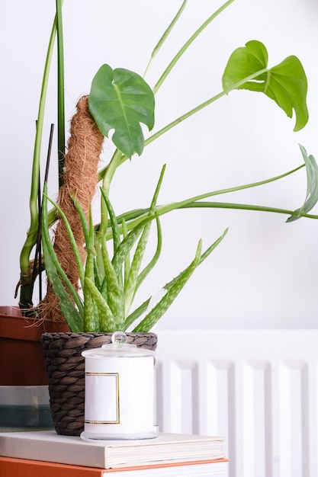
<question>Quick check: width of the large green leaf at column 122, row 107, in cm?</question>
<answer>I'd estimate 8.8 cm.</answer>
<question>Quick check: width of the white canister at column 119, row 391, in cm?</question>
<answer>I'd estimate 8.2 cm.</answer>
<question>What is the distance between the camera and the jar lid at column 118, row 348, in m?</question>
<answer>The depth is 1.285 m.</answer>
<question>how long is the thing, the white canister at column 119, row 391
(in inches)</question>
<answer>I'd say 5.0 in.</answer>
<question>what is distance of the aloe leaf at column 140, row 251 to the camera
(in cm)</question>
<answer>140.1 cm from the camera.</answer>
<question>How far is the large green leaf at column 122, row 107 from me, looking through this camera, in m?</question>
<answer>About 1.489 m.</answer>
